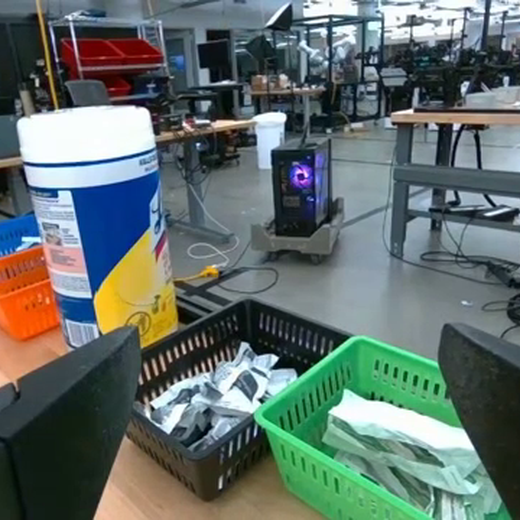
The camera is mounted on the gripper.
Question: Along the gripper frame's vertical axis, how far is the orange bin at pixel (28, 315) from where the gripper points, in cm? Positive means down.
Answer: 14.9

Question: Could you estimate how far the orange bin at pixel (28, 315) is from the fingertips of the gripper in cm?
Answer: 40.2

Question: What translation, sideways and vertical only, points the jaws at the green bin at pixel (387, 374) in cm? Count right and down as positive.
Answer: 8.6, 12.7

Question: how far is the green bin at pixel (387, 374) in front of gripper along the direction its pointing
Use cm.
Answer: 17.3

